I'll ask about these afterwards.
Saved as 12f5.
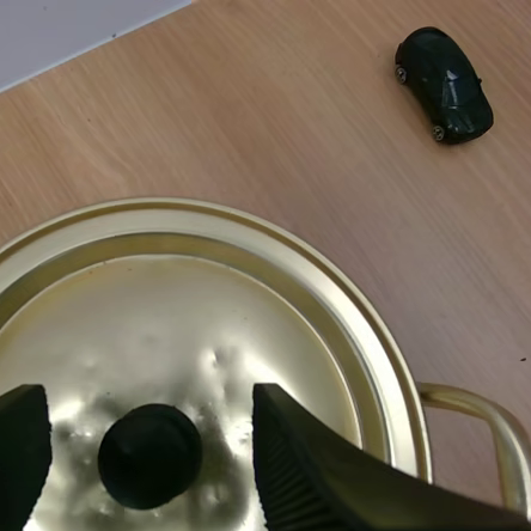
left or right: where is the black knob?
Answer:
left
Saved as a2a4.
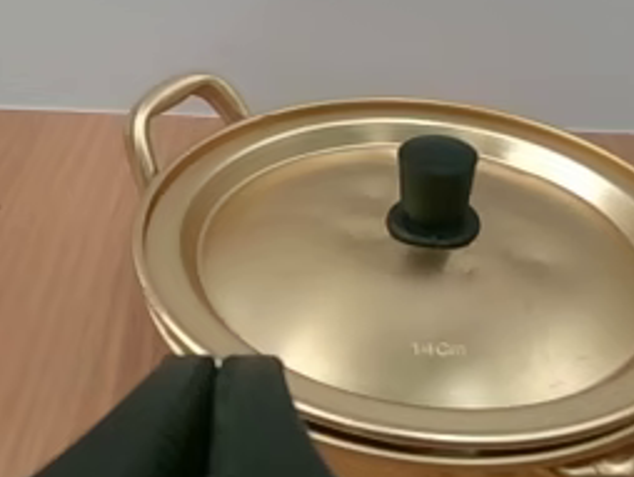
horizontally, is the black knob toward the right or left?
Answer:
right
